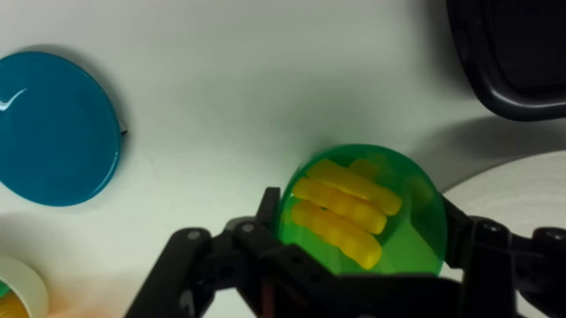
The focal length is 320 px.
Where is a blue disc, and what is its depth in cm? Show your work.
Pixel: (57, 128)
Edge pixels: (63, 58), (63, 206)
Size in the image = 206 - 58 = 148 px
True size ~ 9.5 cm
Distance = focal length * true size / size in the image = 320 * 9.5 / 148 = 20.5 cm
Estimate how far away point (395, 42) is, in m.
0.193
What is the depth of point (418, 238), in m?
0.146
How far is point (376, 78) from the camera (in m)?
0.198
